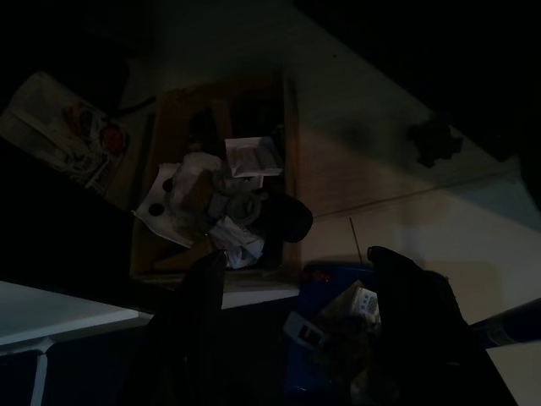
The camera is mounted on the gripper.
Question: For this image, determine the depth of pixel (461, 230). Reply in plain English.
Answer: I'd say 68.4 cm.

Question: Which of pixel (83, 121) or pixel (331, 300) is the shorter distance from the camera? Reply in plain English.
Answer: Should be pixel (331, 300).

Question: Is it the case that pixel (138, 117) lies farther from the camera than pixel (521, 277)?
Answer: Yes

Question: I'm trying to tell which is farther from the camera, pixel (120, 139) or pixel (360, 346). Reply in plain English.
Answer: Pixel (120, 139), by depth.

Question: In the actual world, pixel (331, 300) is how far from pixel (120, 139)? Reply in plain English.
Answer: It's about 74.6 cm.

Question: what's the real distance pixel (83, 121) to pixel (461, 230)
Reply in plain English.
Answer: approx 94.6 cm

Question: I want to know how far pixel (360, 346) is from pixel (521, 277). Reply in plain English.
Answer: About 31.8 cm apart.

